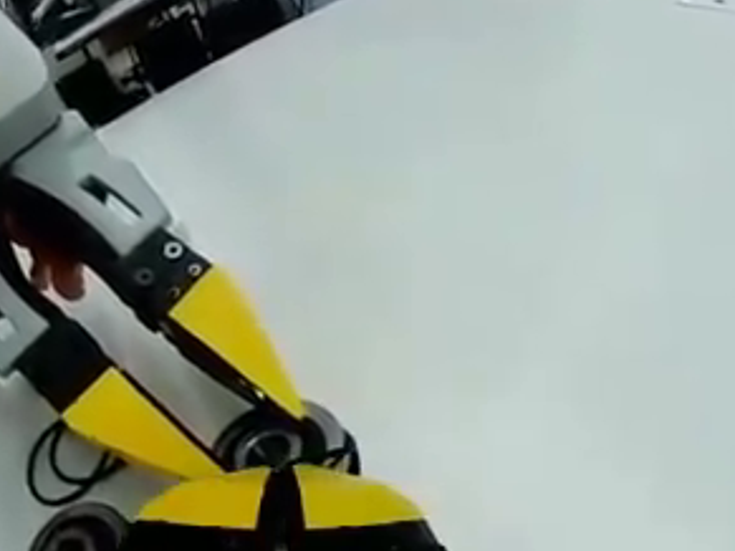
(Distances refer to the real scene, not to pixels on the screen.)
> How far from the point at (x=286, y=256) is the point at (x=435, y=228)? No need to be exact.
3 inches
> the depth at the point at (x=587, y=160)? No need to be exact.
9 inches
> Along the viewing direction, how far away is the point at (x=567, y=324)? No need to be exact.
7 inches
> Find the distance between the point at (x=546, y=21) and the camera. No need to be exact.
15 inches
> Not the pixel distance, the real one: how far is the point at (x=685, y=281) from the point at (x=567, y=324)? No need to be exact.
2 inches
